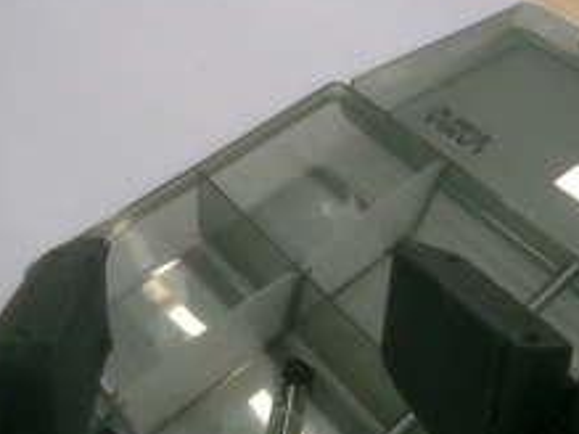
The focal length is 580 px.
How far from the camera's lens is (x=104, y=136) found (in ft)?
0.787

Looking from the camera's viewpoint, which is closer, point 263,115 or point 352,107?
point 352,107

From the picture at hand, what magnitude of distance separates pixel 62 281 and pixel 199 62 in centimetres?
20.8

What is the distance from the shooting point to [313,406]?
18.3cm

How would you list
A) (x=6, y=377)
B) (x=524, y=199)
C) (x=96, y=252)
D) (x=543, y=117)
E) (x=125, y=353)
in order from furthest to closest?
1. (x=543, y=117)
2. (x=524, y=199)
3. (x=125, y=353)
4. (x=96, y=252)
5. (x=6, y=377)

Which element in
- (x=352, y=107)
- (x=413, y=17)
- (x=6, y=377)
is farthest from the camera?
(x=413, y=17)

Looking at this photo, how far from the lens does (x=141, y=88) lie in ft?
0.848

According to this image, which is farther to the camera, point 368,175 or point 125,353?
point 368,175

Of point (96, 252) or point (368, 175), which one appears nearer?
point (96, 252)

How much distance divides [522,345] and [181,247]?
147 millimetres

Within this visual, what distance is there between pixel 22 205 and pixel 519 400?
7.69 inches

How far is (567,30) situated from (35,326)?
0.961 ft

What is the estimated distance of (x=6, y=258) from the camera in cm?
20.1

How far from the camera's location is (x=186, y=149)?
0.241 metres

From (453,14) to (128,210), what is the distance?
0.699 feet

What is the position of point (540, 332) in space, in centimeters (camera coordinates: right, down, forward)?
(3.1, 1.5, 7.7)

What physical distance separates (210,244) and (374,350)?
7.8cm

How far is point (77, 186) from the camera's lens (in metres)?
0.223

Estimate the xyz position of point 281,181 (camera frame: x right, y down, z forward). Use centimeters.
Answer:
(-0.4, -1.4, 22.8)

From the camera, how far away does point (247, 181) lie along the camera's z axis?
0.210 m

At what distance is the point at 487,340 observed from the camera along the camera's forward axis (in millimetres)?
77

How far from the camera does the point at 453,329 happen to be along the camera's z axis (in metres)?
0.086

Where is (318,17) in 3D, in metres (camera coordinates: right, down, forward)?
(0.013, -0.100, 0.299)
